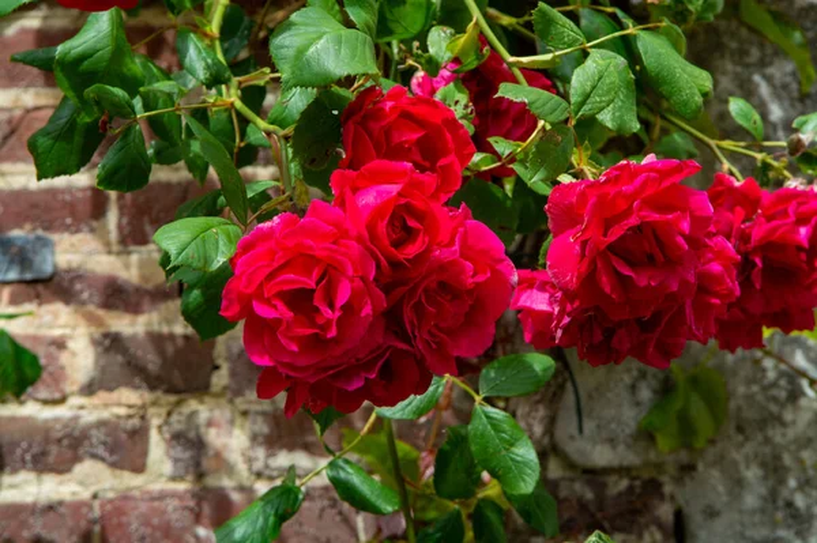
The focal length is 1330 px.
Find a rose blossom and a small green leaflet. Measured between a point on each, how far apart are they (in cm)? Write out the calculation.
Rose blossom: pixel (631, 266), depth ~ 82.6 cm
Small green leaflet: pixel (199, 241), depth ~ 83.0 cm
Gap across the image ~ 26.9 cm
Depth gap = 83.0 - 82.6 = 0.4 cm
Total distance = sqrt(gap across the image**2 + depth gap**2) = sqrt(26.9**2 + 0.4**2) = 26.9 cm
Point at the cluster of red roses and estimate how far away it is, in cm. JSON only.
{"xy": [372, 267], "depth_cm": 76.9}
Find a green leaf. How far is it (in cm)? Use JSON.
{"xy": [97, 59], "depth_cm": 97.1}
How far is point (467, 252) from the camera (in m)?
0.80
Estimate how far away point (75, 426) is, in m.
1.30
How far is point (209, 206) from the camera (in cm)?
104.0
